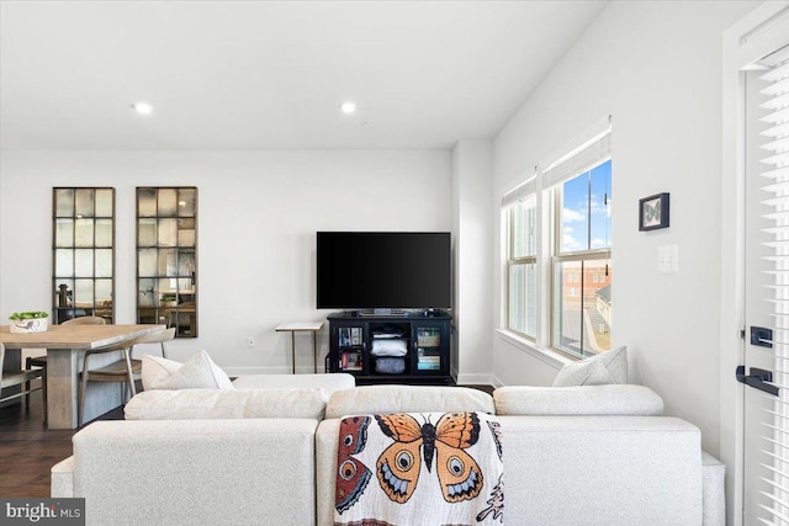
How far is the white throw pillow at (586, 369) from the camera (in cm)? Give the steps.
Edge pixels: (556, 375), (628, 371)
Physical size ≈ 32.5 cm
Apparent size = sqrt((628 - 556)^2 + (375 - 371)^2) = 72 px
Focal length ≈ 420 px
Distance from the camera = focal length * physical size / apparent size = 420 * 32.5 / 72 = 189.6 cm
